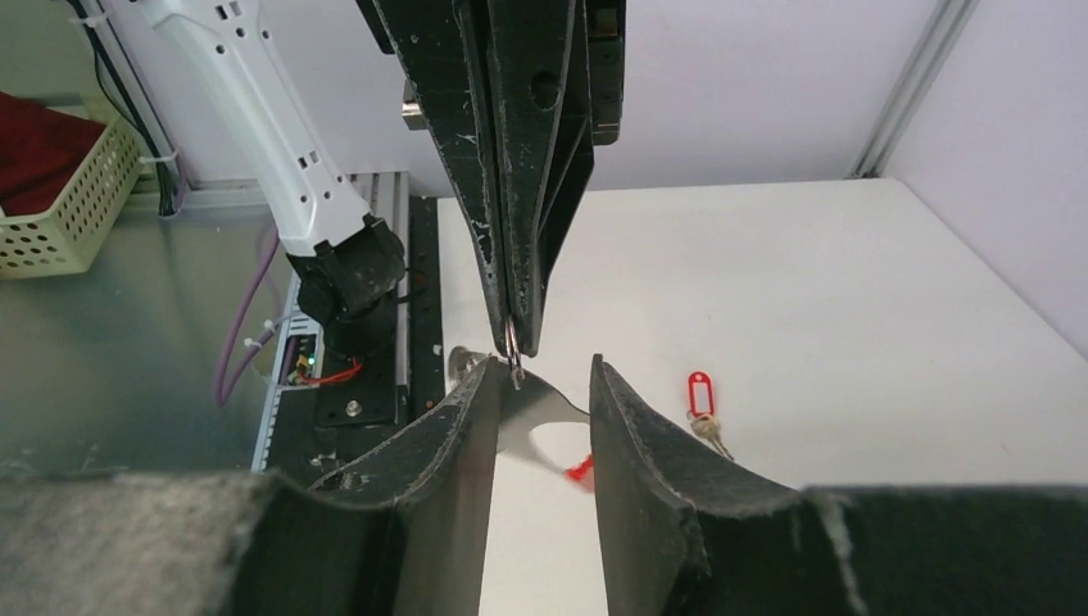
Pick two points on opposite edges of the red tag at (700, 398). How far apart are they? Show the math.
Actual size ≈ 4.3 cm
Endpoints: (699, 371), (702, 414)
Size in pixels = √((702 - 699)² + (414 - 371)²) = 43 px
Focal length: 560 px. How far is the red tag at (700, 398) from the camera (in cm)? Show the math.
Depth = focal length × actual size / size in pixels = 560 × 4.3 / 43 = 56.0 cm
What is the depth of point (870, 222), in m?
0.76
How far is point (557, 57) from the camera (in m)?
0.13
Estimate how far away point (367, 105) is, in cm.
70.3
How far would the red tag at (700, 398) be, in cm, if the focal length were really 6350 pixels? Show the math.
Depth = focal length × actual size / size in pixels = 6350 × 4.3 / 43 = 635.0 cm
